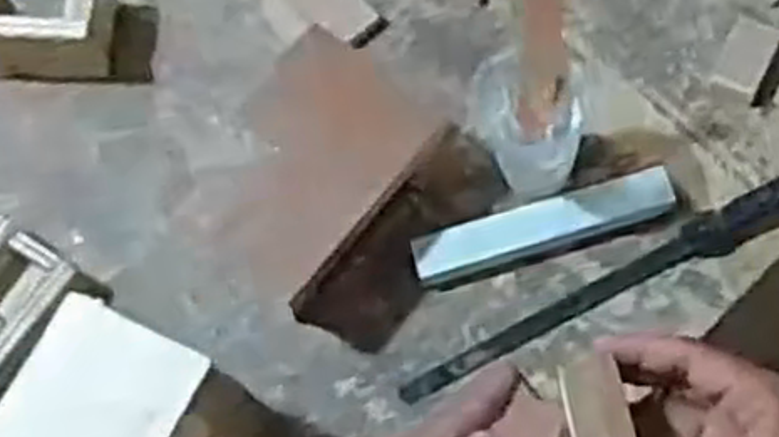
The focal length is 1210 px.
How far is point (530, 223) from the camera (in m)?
0.737
